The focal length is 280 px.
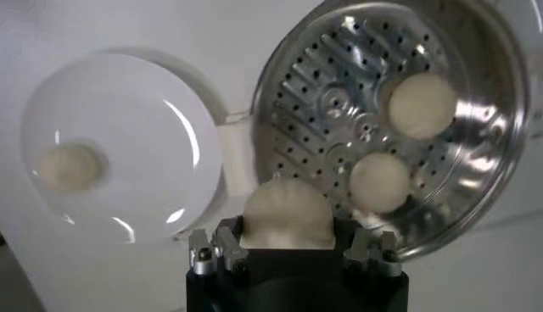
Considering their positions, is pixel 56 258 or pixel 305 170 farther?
pixel 56 258

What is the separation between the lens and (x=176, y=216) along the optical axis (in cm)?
49.8

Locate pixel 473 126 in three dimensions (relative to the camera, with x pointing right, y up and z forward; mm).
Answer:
(253, 39, 350)

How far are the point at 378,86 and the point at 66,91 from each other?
0.463 meters

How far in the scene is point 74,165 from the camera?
0.435m

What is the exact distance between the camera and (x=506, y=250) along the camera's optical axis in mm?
588

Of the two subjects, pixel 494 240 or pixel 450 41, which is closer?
pixel 450 41

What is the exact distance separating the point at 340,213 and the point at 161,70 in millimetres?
338

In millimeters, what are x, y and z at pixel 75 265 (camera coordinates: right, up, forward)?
(-374, -203, 515)

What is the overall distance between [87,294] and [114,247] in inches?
4.61

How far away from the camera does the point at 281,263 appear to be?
156 millimetres

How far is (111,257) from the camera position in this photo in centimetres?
51.7

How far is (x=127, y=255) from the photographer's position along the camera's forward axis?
0.519 metres

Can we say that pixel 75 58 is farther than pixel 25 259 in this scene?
No

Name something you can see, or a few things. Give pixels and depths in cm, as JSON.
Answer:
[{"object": "tray", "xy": [318, 92], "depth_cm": 33.3}]

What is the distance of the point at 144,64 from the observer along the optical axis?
41.9cm

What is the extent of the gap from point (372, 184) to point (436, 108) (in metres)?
0.111

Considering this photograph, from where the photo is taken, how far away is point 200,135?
1.505 ft
